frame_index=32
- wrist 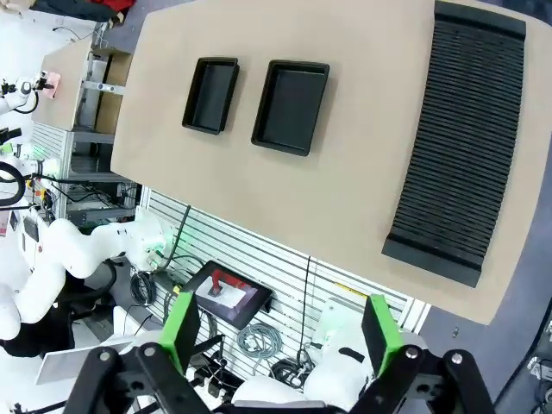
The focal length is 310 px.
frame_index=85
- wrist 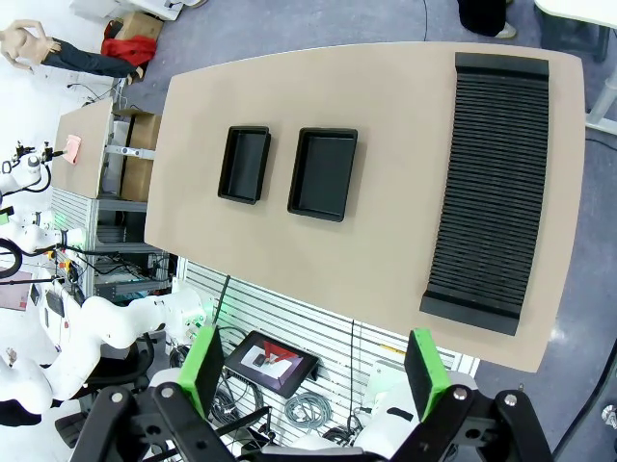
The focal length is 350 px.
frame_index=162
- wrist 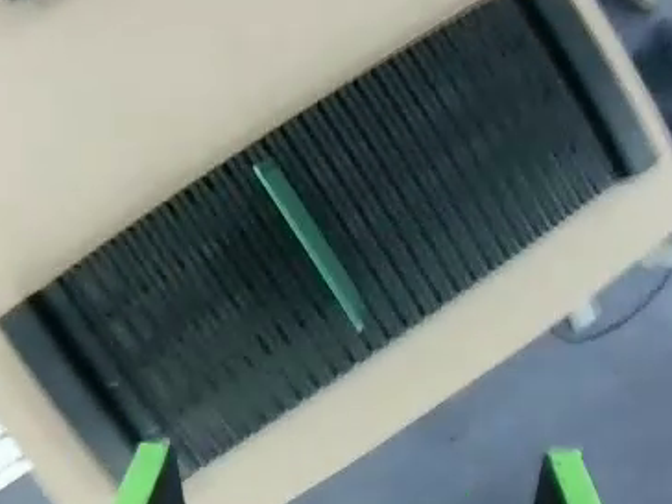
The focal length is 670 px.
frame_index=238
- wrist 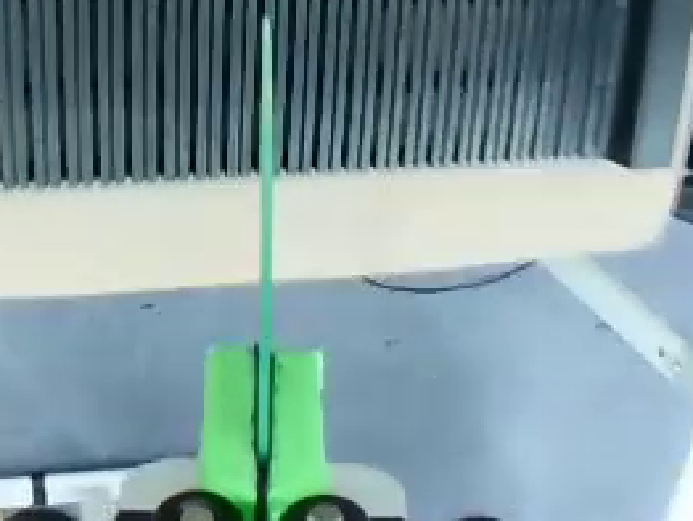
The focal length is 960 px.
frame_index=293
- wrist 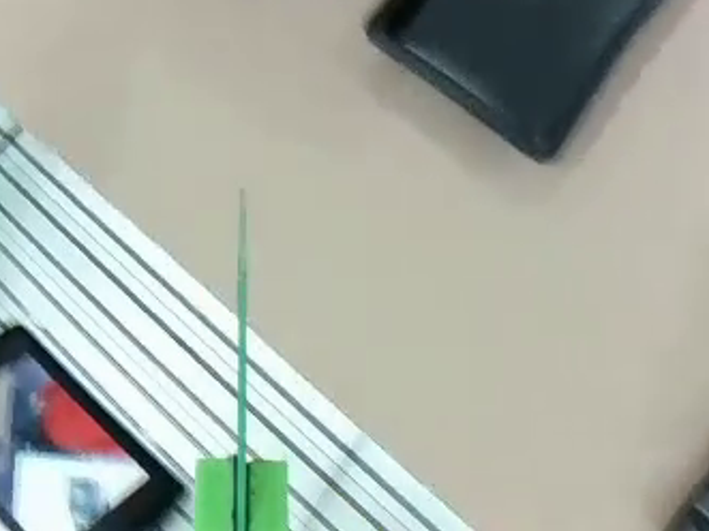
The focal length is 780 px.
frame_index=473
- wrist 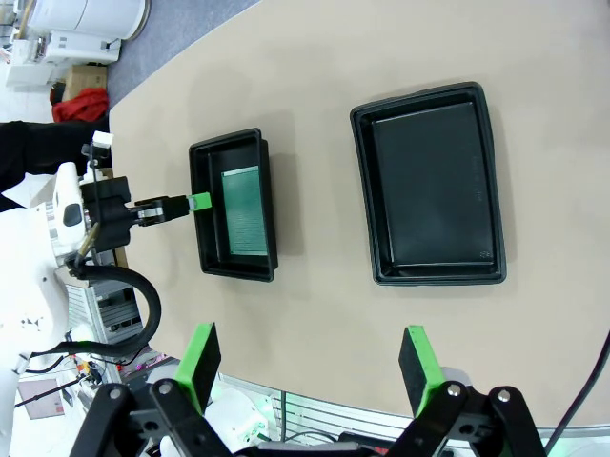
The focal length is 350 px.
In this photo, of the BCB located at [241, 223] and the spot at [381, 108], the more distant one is the BCB located at [241, 223].
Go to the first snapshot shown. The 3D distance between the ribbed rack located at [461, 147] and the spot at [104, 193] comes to 2.518 metres.
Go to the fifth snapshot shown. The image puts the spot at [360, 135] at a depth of 0.489 metres.
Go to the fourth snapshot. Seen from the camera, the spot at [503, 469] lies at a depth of 1.933 metres.
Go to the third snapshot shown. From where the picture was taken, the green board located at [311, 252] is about 0.448 metres away.
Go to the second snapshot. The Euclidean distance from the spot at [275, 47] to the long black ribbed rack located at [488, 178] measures 1.809 metres.
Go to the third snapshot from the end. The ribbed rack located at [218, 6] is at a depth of 0.425 metres.
